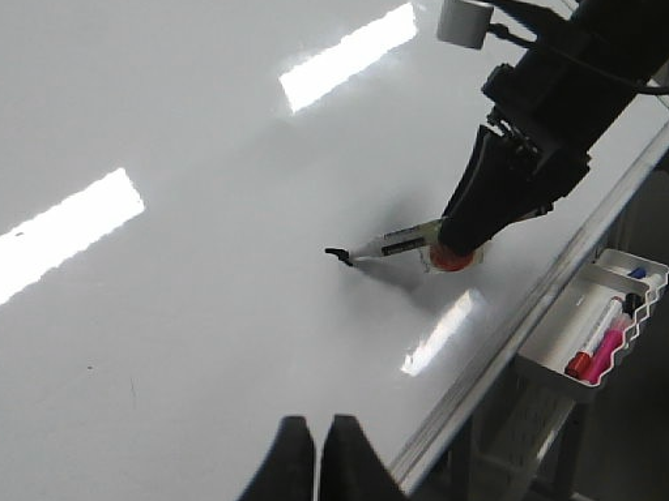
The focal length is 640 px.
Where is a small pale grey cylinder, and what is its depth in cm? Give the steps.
Position in the image: (467, 20)
Opposite edges: (440, 14), (488, 29)
Size in pixels = √((488 − 440)² + (29 − 14)²) = 50 px
Real size ≈ 2.6 cm
Depth = focal length × real size ÷ size in pixels = 640 × 2.6 ÷ 50 = 33.3 cm
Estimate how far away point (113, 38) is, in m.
0.422
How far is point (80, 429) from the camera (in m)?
0.309
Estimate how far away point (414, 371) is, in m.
0.411
